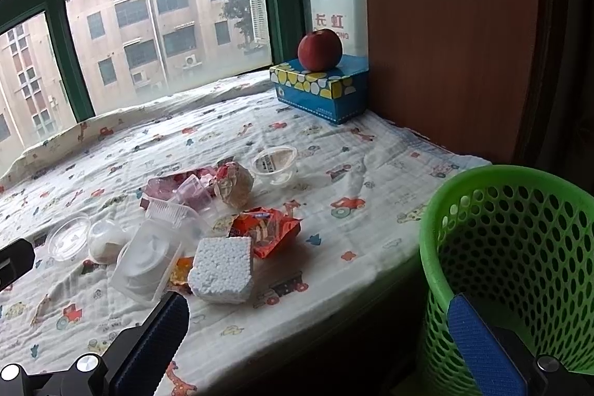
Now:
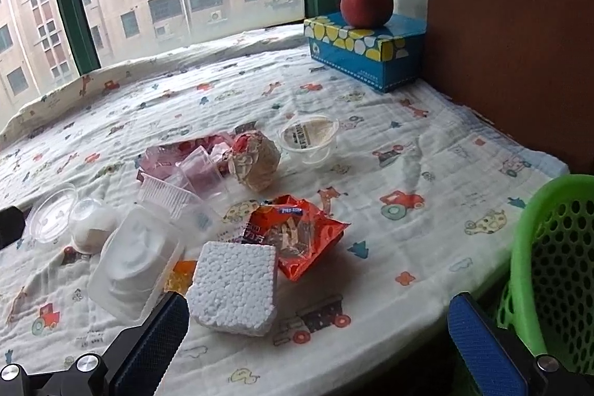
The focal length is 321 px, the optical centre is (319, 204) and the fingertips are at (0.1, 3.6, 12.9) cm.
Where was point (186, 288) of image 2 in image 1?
[187, 273]
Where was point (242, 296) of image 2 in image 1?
[229, 272]
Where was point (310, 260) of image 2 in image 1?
[275, 244]
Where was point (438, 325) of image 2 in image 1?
[374, 286]
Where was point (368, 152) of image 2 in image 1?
[323, 172]
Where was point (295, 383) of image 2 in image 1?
[269, 328]
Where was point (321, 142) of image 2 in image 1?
[284, 166]
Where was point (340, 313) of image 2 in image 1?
[300, 283]
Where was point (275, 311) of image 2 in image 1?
[252, 280]
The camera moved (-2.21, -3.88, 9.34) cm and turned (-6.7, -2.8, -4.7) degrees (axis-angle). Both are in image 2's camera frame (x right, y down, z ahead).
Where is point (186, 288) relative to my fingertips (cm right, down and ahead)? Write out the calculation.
In image 1: (187, 273)
Lens distortion: significant, but it mostly cancels in the depth
Corrected for the turn = (187, 273) rotated by (6.7, 2.8, 4.7) degrees = (203, 224)
Disparity in y = 224 - 288 = -64 px
Pixels from centre = 224 - 204 = 20 px
Depth = (focal length * move down - pixels from centre * move ahead) / disparity = (321 * (-3.88) - 20 * 9.34) / (-64) = (-1245.48 - 186.8) / (-64) = -1432.28 / (-64) = 22.4 cm
Right of the camera ~ -10.1 cm
Down from the camera ~ 6.4 cm
Offset = (right, down, depth) - fingertips = (-10.1, 6.4, 22.4) - (0.1, 3.6, 12.9) = (-10.2, 2.8, 9.5) cm
Between the fingers? no
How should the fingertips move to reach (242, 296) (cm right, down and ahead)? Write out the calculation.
In image 1: (229, 272)
Lens distortion: small
Corrected for the turn = (229, 272) rotated by (6.7, 2.8, 4.7) degrees = (243, 226)
Disparity in y = 226 - 296 = -70 px
Pixels from centre = 226 - 204 = 22 px
Depth = (focal length * move down - pixels from centre * move ahead) / disparity = (321 * (-3.88) - 22 * 9.34) / (-70) = (-1245.48 - 205.48) / (-70) = -1450.96 / (-70) = 20.7 cm
Right of the camera ~ -5.2 cm
Down from the camera ~ 6.2 cm
Offset = (right, down, depth) - fingertips = (-5.2, 6.2, 20.7) - (0.1, 3.6, 12.9) = (-5.3, 2.6, 7.8) cm
Between the fingers? no
